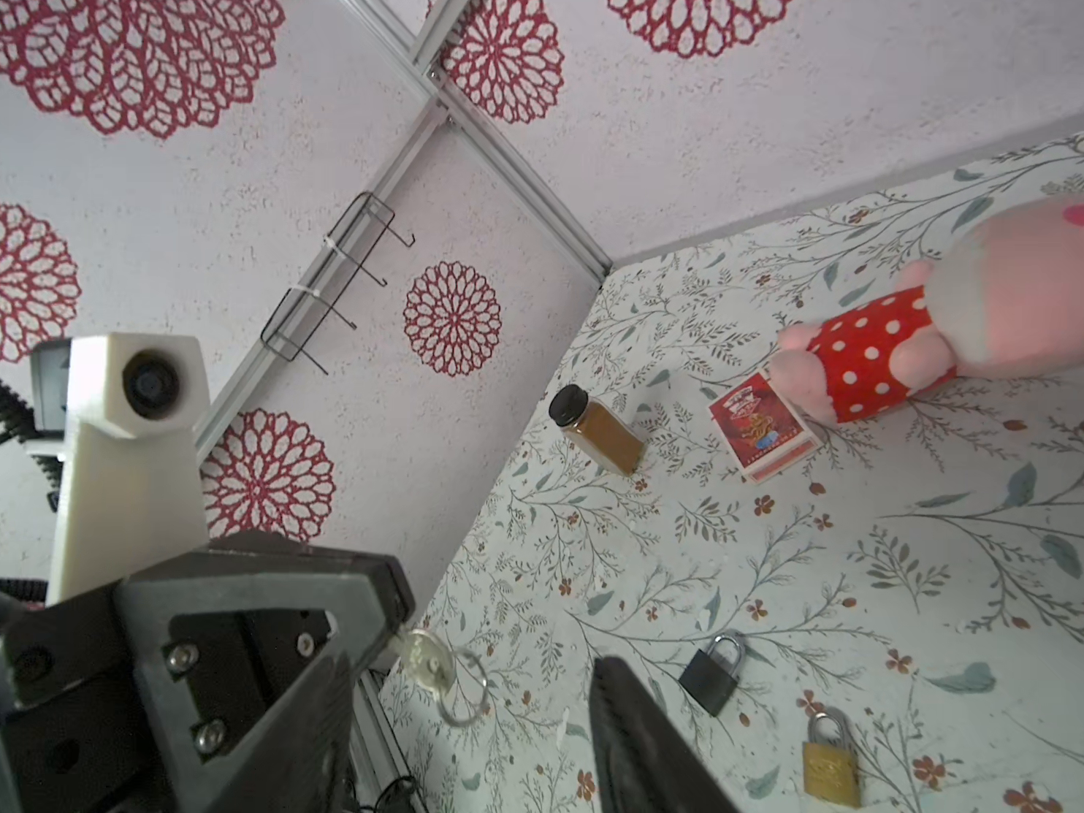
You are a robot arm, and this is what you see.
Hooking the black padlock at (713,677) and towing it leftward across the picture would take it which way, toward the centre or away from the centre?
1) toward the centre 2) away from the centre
1)
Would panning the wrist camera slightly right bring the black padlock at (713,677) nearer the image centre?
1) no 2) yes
2)
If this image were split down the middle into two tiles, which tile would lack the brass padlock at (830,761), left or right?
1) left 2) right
1)
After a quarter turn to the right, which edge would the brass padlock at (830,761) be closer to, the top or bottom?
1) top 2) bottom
2)
